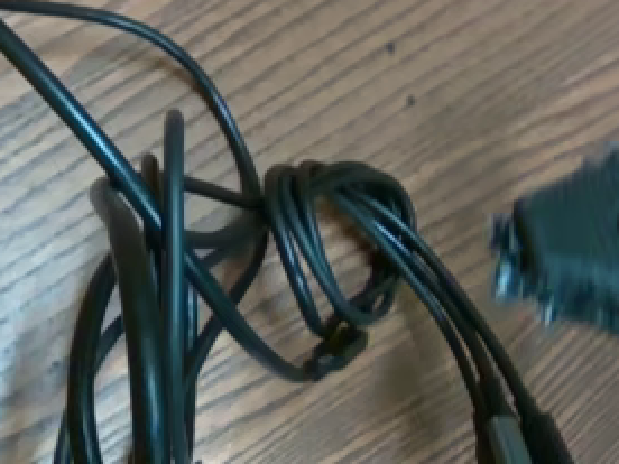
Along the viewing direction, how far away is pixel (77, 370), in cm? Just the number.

22.9

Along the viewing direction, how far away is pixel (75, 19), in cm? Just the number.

27.0

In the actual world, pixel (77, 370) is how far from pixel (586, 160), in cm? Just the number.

24.8

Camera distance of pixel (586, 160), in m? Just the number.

0.358

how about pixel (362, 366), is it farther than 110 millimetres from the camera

Yes

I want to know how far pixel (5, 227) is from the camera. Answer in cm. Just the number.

23.6

